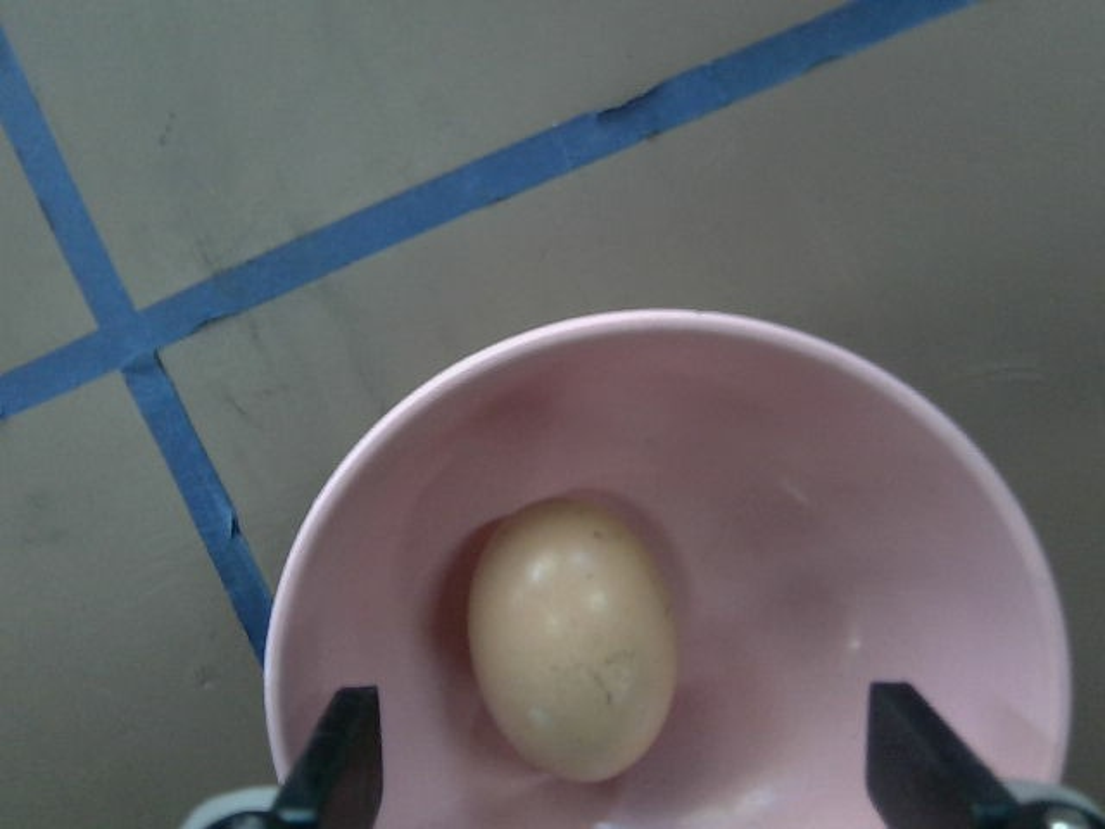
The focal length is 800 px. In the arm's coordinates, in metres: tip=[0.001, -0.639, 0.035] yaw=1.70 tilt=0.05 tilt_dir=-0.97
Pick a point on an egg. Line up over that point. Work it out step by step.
Egg: pixel (570, 638)
Spot straight below the gripper: (619, 704)
Gap right in the picture: about -0.009 m
Gap up in the picture: about 0.014 m
Picture right, in the arm's axes = (cos(yaw), sin(yaw)) = (cos(1.70), sin(1.70)) = (-0.129, 0.992)
Picture up, in the arm's axes = (-sin(yaw), cos(yaw)) = (-0.992, -0.129)
Move = gap right * picture right + gap up * picture up = -0.009 * (-0.129, 0.992) + 0.014 * (-0.992, -0.129) = (-0.013, -0.011) m
Target = tip + move = (0.001, -0.639) + (-0.013, -0.011) = (-0.012, -0.650) m
Distance to move = sqrt((-0.013)^2 + (-0.011)^2) = 0.017 m
Already lined up (within 0.02 m)? 0.017 < 0.02, so yes
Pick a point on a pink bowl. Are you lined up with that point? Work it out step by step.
Pink bowl: pixel (829, 517)
Spot straight below the gripper: (619, 704)
Gap right in the picture: about 0.043 m
Gap up in the picture: about 0.036 m
Picture right, in the arm's axes = (cos(yaw), sin(yaw)) = (cos(1.70), sin(1.70)) = (-0.129, 0.992)
Picture up, in the arm's axes = (-sin(yaw), cos(yaw)) = (-0.992, -0.129)
Move = gap right * picture right + gap up * picture up = 0.043 * (-0.129, 0.992) + 0.036 * (-0.992, -0.129) = (-0.041, 0.038) m
Target = tip + move = (0.001, -0.639) + (-0.041, 0.038) = (-0.040, -0.601) m
Distance to move = sqrt((-0.041)^2 + 0.038^2) = 0.056 m
Lined up (within 0.02 m)? 0.056 >= 0.02, so no
